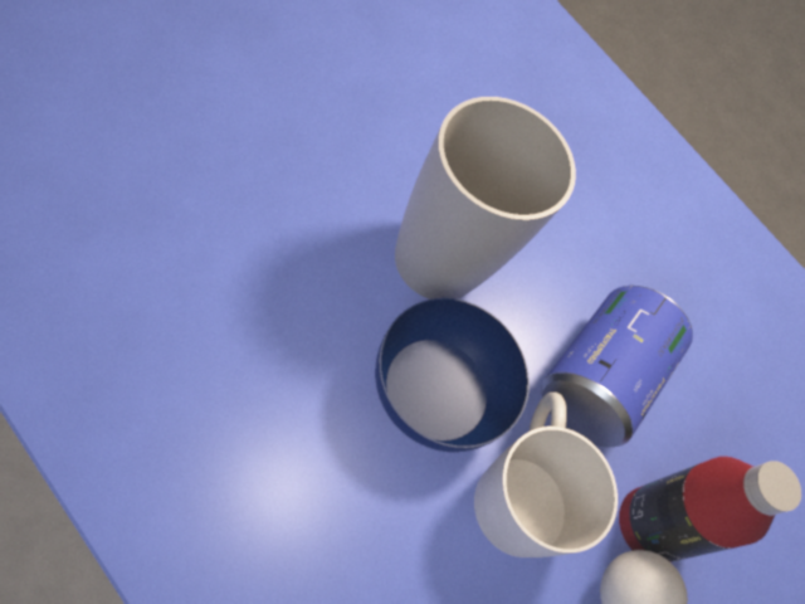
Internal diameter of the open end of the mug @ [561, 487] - 77 mm
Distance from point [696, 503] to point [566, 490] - 97 mm
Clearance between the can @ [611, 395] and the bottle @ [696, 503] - 34 mm
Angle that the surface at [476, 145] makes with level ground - 87°
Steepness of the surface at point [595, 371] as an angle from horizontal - 27°
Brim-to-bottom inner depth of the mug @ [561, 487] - 63 mm
